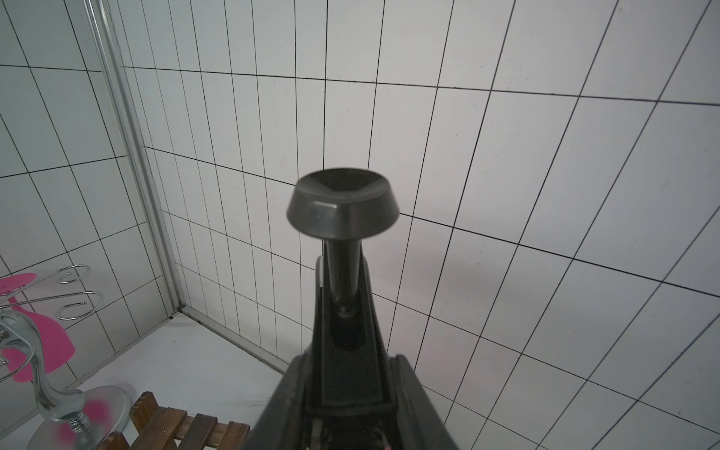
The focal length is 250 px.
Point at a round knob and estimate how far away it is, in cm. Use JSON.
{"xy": [343, 205], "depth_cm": 7.0}
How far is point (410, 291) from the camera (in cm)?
42.4
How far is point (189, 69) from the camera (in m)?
0.47
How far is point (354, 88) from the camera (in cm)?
34.2
